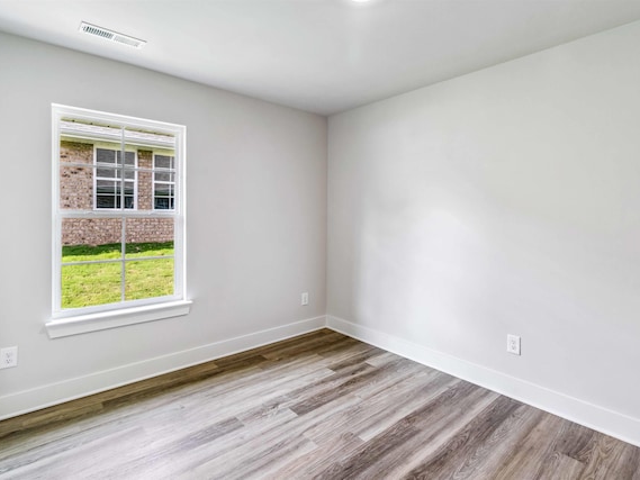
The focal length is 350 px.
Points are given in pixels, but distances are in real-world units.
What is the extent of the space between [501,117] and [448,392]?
83.2 inches

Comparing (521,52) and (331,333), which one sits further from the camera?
(331,333)

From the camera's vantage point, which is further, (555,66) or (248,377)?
(248,377)

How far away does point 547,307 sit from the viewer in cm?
236

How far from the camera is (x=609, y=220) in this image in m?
2.08

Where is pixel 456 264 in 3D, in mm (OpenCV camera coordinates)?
(1139, 208, 2869)

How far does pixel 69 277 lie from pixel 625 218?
373cm

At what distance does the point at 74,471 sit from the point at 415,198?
9.73ft

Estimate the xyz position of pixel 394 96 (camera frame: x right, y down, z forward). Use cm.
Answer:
(71, -137, 330)

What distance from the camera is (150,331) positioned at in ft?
9.51

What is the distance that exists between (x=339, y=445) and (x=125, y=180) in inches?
98.1

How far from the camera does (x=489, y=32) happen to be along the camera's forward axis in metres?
2.12

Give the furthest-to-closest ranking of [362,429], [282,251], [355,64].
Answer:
[282,251], [355,64], [362,429]

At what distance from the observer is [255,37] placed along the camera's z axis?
2.27 m

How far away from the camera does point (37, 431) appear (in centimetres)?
221

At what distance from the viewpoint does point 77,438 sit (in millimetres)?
2125

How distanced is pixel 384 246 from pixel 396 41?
5.99ft

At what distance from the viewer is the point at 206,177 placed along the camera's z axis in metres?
3.15

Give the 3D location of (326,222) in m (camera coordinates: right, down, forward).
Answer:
(0.08, -0.21, 4.10)

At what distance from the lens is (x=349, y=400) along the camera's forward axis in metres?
2.51

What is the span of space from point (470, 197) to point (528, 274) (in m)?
0.73

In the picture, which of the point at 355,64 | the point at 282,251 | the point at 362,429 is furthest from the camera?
the point at 282,251

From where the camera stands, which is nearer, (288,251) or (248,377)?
(248,377)
